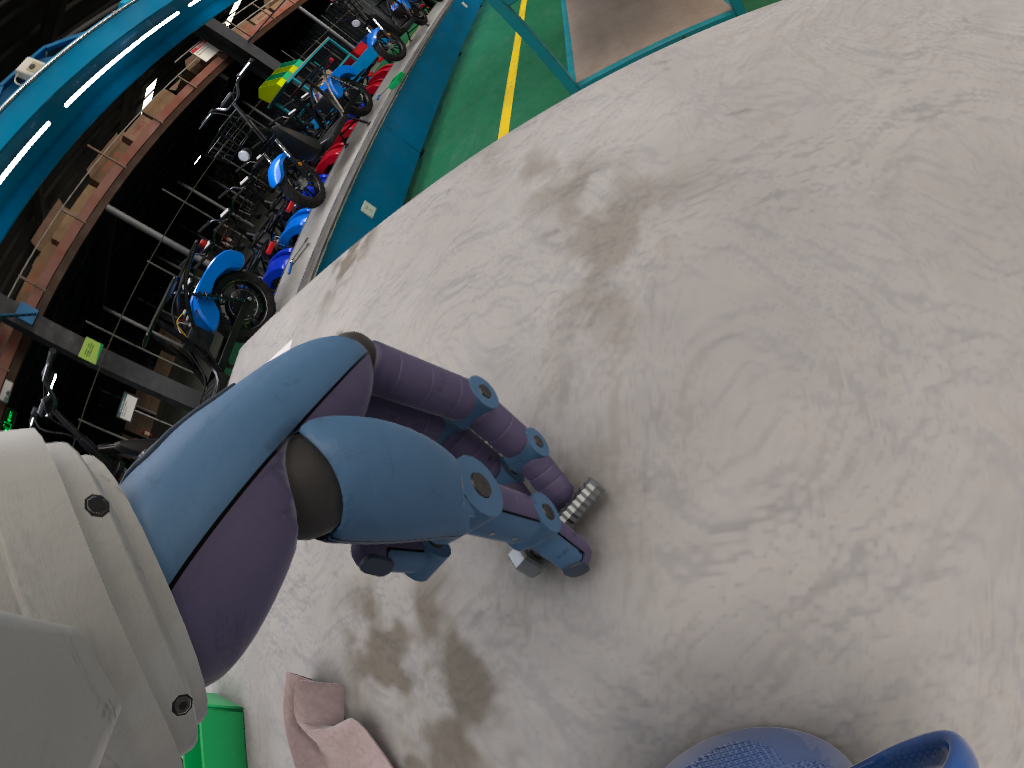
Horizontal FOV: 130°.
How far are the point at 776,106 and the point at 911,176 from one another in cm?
9.4

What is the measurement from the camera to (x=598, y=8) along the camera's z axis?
1396 mm

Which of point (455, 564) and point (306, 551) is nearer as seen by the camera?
point (455, 564)

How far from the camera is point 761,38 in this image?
0.704ft

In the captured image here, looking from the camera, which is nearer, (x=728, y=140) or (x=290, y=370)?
(x=290, y=370)

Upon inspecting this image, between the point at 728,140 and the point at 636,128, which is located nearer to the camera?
the point at 728,140

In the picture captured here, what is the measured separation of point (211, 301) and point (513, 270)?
2.189 meters

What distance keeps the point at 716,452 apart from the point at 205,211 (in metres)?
26.362

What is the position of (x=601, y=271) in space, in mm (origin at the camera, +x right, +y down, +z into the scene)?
(48, -60, 233)

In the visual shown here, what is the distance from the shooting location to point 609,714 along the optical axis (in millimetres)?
139

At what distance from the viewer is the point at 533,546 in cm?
15.8

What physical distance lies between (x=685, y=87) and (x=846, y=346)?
218mm

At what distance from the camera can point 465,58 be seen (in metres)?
3.737

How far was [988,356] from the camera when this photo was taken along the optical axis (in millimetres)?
94

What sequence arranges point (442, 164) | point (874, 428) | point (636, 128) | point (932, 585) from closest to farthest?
1. point (932, 585)
2. point (874, 428)
3. point (636, 128)
4. point (442, 164)

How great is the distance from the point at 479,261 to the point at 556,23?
11.893 feet

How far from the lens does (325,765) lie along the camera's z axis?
20.1 centimetres

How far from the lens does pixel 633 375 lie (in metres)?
0.196

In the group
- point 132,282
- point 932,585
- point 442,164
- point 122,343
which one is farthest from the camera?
point 122,343

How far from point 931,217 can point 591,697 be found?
0.796 feet

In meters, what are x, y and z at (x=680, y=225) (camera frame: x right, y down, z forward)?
(0.086, -0.081, 0.209)

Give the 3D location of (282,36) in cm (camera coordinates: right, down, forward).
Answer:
(-619.7, -938.4, 847.2)

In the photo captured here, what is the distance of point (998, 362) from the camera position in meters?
0.091
